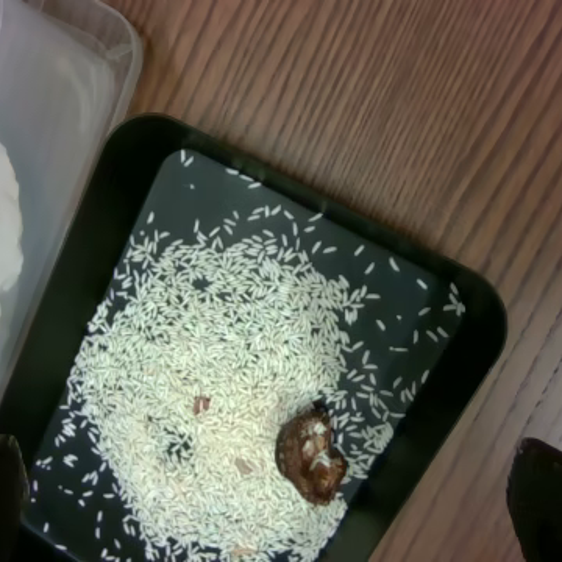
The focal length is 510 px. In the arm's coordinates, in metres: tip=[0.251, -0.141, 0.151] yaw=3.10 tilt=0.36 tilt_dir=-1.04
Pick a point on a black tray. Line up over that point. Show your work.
Black tray: pixel (480, 313)
Going straight down, the gripper lands at: (330, 309)
Error right in the image ≈ 0.067 m
Error up in the image ≈ 0.003 m
Image right, in the arm's axes = (cos(yaw), sin(yaw)) = (cos(3.10), sin(3.10)) = (-0.999, 0.042)
Image up, in the arm's axes = (-sin(yaw), cos(yaw)) = (-0.042, -0.999)
Move = error right × image right + error up × image up = 0.067 × (-0.999, 0.042) + 0.003 × (-0.042, -0.999) = (-0.067, 0.000) m
Target = tip + move = (0.251, -0.141) + (-0.067, 0.000) = (0.184, -0.141) m
Length of the move = √((-0.067)² + 0.000²) = 0.067 m
Lined up before moving (within 0.02 m)? 0.067 ≥ 0.02, so no
